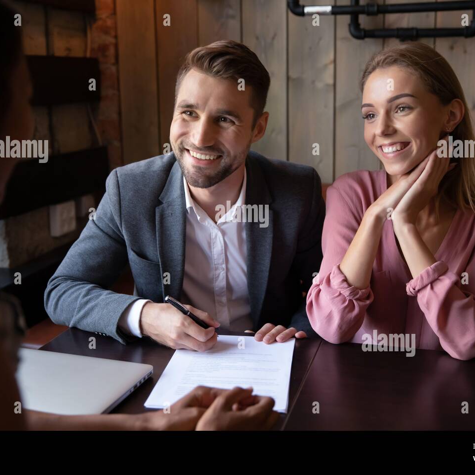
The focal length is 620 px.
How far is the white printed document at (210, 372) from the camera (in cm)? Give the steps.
Endpoints: (147, 398), (288, 402)
Real size: about 25.6 cm
Size in pixels = sqrt((288 - 147)^2 + (402 - 398)^2) = 141 px
Depth = focal length * real size / size in pixels = 620 * 25.6 / 141 = 112.6 cm
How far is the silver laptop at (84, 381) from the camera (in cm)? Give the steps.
Endpoints: (18, 357), (151, 375)
Real size: about 22.9 cm
Size in pixels = sqrt((151 - 18)^2 + (375 - 357)^2) = 134 px
Depth = focal length * real size / size in pixels = 620 * 22.9 / 134 = 106.0 cm
